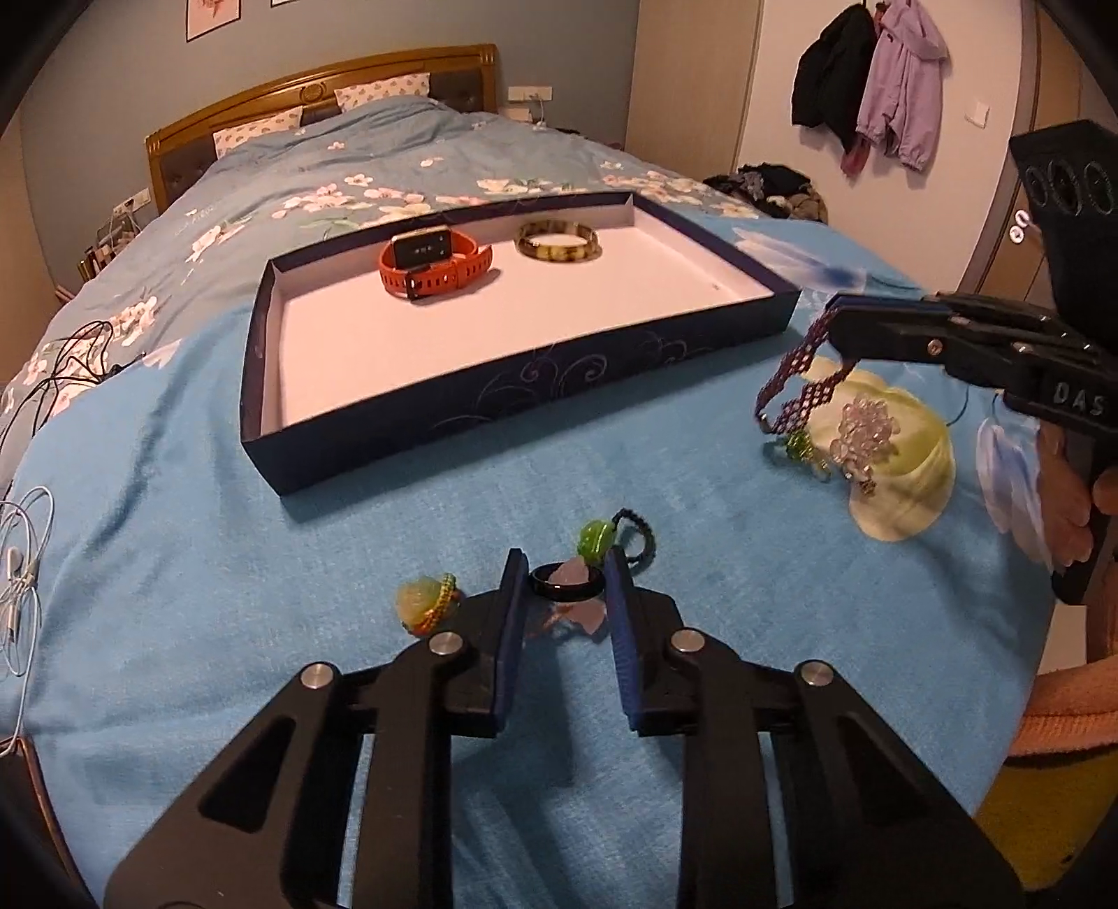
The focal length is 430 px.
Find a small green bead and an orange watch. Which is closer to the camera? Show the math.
Small green bead: at (595, 538), depth ≈ 13.3 cm
Orange watch: at (413, 273), depth ≈ 22.3 cm
Comparison: 13.3 < 22.3
Closer: small green bead
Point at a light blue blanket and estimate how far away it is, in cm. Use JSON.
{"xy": [553, 806], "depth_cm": 8.6}
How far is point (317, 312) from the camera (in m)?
0.23
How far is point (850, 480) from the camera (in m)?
0.17
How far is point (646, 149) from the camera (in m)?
2.06
